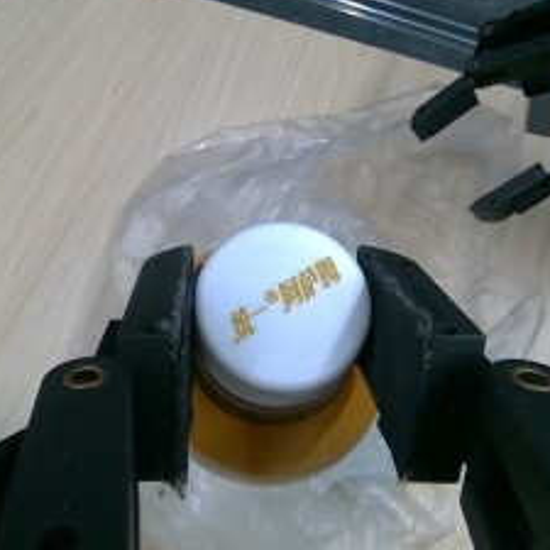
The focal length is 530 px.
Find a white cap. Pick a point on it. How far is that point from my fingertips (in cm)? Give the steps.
Where the fingertips would meet: pixel (278, 287), depth ≈ 11.2 cm
White cap: pixel (282, 301), depth ≈ 9.0 cm
Ahead = object depth - fingertip depth = 9.0 - 11.2 = -2.2 cm
Right of the fingertips ≈ -0.1 cm
Down from the fingertips ≈ 0.1 cm
Straight-line distance = √(ahead² + right² + down²) = √((-2.2)² + (-0.1)² + 0.1²) = 2.2 cm
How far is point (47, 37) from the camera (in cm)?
49.1
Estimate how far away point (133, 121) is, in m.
0.45
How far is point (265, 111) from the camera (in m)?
0.45
